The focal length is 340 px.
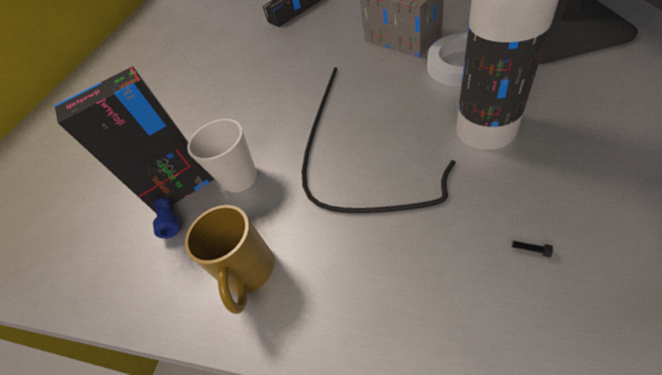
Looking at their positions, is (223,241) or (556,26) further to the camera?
(556,26)

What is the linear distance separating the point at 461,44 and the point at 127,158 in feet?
1.725

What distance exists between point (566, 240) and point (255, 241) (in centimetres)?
32.1

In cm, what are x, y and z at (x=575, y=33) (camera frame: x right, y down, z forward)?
(38.0, -23.9, 53.5)

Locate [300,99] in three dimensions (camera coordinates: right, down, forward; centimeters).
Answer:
(-5.2, -14.9, 58.6)

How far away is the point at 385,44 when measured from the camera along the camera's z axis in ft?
2.050

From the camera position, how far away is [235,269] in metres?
0.345

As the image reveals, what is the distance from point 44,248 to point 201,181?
0.794 ft

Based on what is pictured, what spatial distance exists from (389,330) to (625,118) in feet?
1.308

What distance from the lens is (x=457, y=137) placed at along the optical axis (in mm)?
468

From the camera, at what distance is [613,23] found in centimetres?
53.2

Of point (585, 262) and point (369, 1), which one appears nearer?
point (585, 262)

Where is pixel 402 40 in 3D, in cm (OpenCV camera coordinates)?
(12.2, -25.2, 59.0)

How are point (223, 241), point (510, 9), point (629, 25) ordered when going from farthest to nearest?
point (629, 25), point (223, 241), point (510, 9)

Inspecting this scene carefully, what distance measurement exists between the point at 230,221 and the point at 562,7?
60.4 cm

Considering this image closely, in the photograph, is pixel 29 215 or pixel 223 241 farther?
pixel 29 215

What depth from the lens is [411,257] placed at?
377 mm

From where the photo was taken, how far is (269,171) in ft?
1.633

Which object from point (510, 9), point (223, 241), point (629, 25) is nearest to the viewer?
point (510, 9)

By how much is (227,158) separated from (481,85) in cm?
30.6

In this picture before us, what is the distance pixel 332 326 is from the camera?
0.349 meters

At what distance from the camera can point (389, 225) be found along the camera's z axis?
40.6cm

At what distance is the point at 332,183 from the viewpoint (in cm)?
46.2
